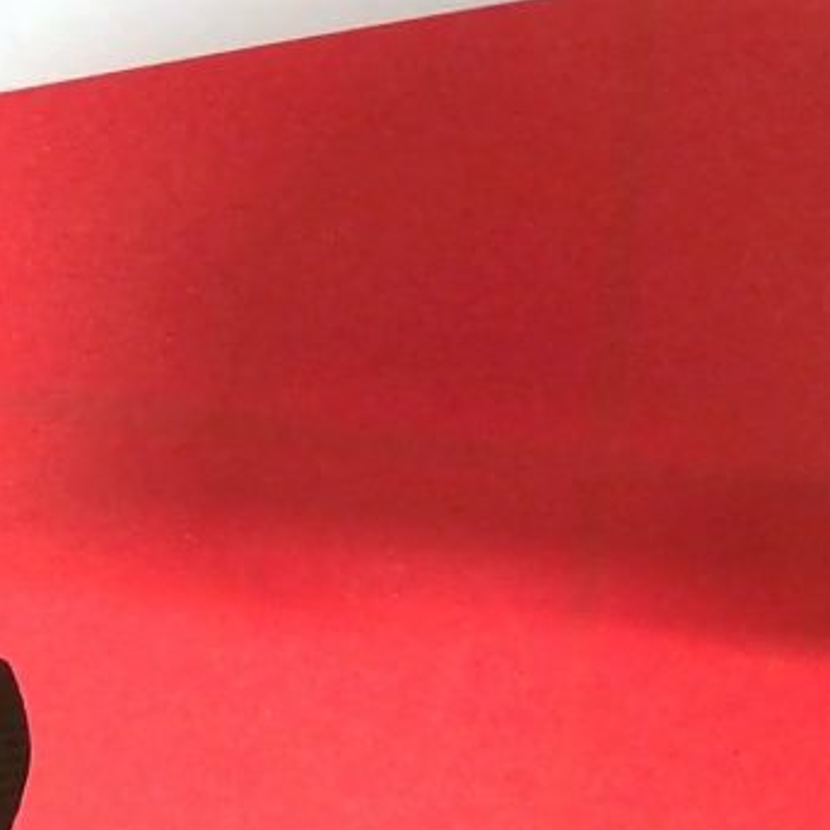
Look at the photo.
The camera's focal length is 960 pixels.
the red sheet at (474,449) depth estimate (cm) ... 12
